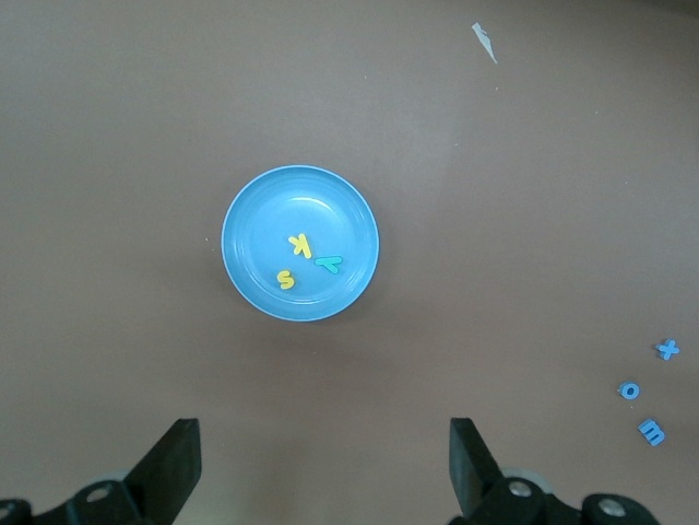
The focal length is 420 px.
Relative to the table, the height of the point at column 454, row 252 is 0.000 metres.
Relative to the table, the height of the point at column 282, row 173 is 0.018 metres.
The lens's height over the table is 0.559 metres.
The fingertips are 0.407 metres off the table.
